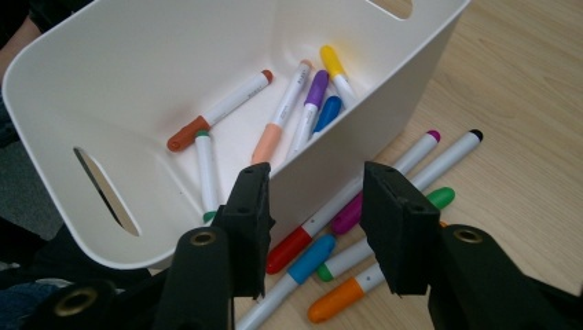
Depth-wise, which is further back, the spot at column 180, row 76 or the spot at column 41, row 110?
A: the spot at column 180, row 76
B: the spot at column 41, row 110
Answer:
A
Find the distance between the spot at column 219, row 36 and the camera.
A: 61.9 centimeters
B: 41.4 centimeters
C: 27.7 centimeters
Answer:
C
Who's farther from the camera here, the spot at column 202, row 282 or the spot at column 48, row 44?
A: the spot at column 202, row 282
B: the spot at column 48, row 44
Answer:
B
